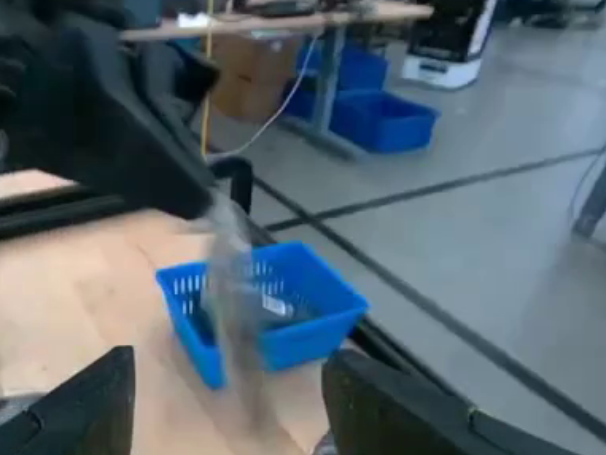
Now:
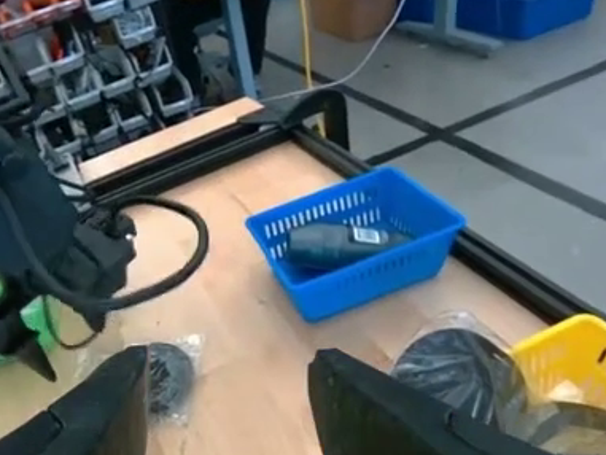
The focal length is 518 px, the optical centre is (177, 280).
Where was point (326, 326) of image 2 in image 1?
[230, 396]
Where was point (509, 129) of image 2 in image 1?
[368, 226]
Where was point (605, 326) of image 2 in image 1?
hidden
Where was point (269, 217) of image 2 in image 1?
[180, 272]
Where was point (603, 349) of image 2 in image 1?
hidden
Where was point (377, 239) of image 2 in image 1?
[283, 310]
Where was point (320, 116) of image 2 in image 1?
[228, 182]
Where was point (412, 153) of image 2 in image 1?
[284, 232]
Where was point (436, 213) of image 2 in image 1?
[340, 294]
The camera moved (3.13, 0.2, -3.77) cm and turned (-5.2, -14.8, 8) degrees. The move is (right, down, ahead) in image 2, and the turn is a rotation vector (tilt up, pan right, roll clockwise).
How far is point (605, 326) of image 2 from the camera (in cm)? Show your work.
In image 1: hidden, so can't triangulate
Depth ~ 30.4 cm
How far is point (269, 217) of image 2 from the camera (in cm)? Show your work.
In image 1: (180, 272)
Lens distortion: small
With the camera's turn undone = (180, 272) rotated by (5.2, 14.8, -8) degrees = (313, 214)
Shift in x = 313 - 269 = 44 px
Pixels from centre = 313 - 177 = 136 px
Depth = (focal length * move right - pixels from centre * move ahead) / shift = (518 * 3.13 - 136 * (-3.77)) / 44 = (1621.34 - (-512.72)) / 44 = 2134.06 / 44 = 48.5 cm
